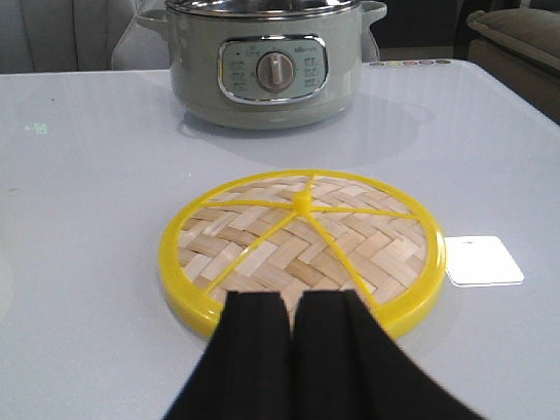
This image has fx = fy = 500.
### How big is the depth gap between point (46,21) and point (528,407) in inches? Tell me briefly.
by 45.7 inches

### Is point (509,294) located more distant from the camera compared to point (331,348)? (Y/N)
Y.

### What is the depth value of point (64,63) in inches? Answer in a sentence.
It's roughly 58.6 inches from the lens.

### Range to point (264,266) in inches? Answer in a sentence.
It's roughly 13.7 inches from the lens.

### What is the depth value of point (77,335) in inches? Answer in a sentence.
Point (77,335) sits about 13.5 inches away.

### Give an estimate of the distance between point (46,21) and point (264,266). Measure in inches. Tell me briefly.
Looks like 55.3 inches.

